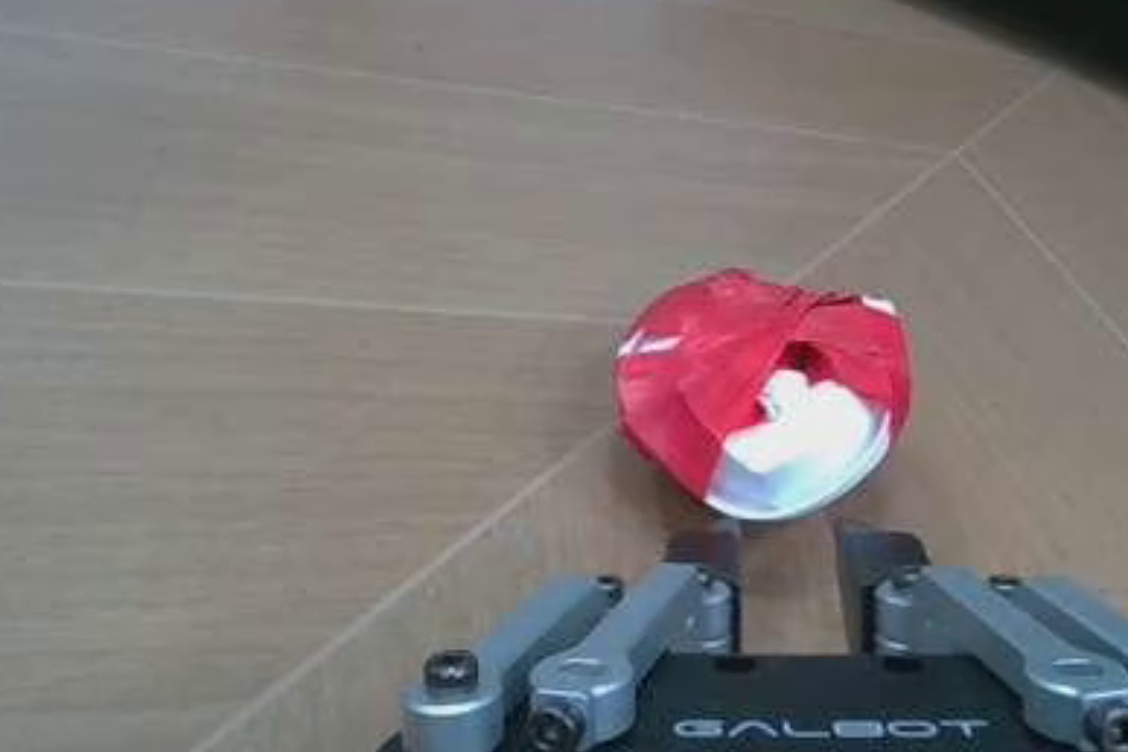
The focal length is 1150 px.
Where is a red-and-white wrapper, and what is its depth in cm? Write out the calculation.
Pixel: (765, 389)
Edge pixels: (617, 368), (903, 427)
Size in pixels = sqrt((903 - 617)^2 + (427 - 368)^2) = 292 px
Actual size ≈ 6.2 cm
Distance = focal length * actual size / size in pixels = 1150 * 6.2 / 292 = 24.4 cm
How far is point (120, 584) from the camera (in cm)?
19.5
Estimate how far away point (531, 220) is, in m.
0.336
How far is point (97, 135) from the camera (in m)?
0.313
